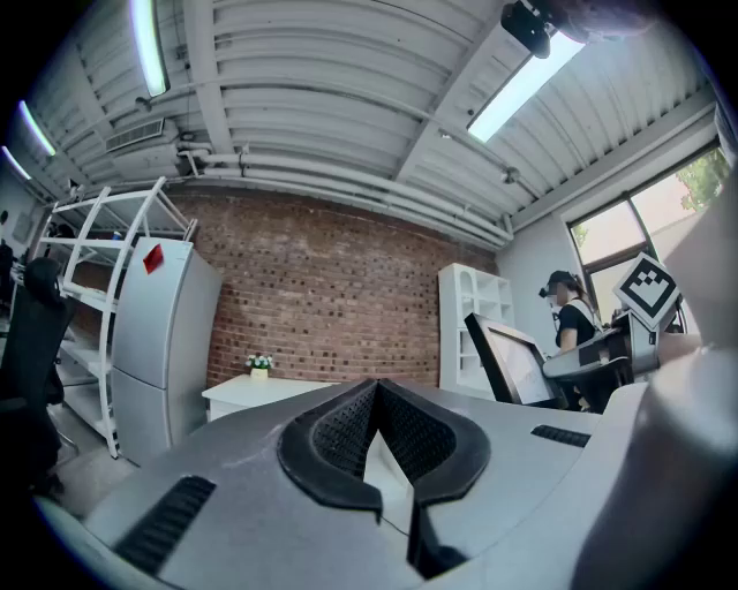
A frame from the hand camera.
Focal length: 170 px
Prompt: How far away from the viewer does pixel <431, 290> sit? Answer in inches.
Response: 73.8 inches.

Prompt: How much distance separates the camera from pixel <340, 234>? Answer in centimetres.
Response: 168.8 centimetres.

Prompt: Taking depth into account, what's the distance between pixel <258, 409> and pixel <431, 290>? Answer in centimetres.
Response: 194.5 centimetres.

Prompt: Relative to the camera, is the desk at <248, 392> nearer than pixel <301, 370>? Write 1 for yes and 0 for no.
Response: 1

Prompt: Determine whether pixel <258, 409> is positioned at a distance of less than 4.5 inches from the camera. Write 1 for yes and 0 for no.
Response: 1

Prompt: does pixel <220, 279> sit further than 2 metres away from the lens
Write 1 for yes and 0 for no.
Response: 0

